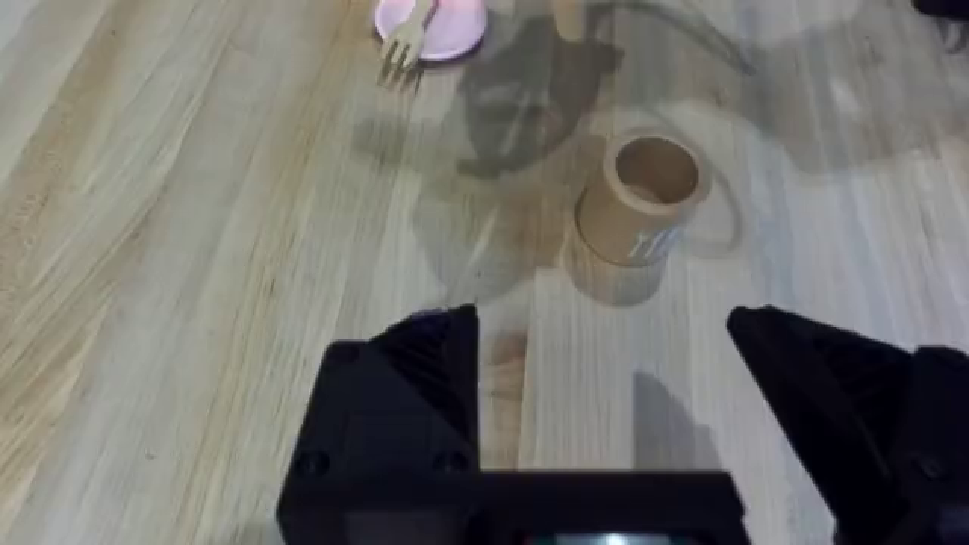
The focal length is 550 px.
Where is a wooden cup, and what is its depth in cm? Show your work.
Position in the image: (616, 211)
Edge pixels: (598, 254), (676, 143)
Size in the image = sqrt((676 - 598)^2 + (254 - 143)^2) = 136 px
Actual size ≈ 7.3 cm
Depth = focal length * actual size / size in the image = 550 * 7.3 / 136 = 29.5 cm
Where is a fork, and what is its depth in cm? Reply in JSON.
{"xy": [401, 47], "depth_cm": 37.3}
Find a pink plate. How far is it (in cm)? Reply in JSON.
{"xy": [459, 21], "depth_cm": 40.0}
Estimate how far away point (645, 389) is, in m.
0.30
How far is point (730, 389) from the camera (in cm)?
30.1
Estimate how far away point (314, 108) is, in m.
0.37
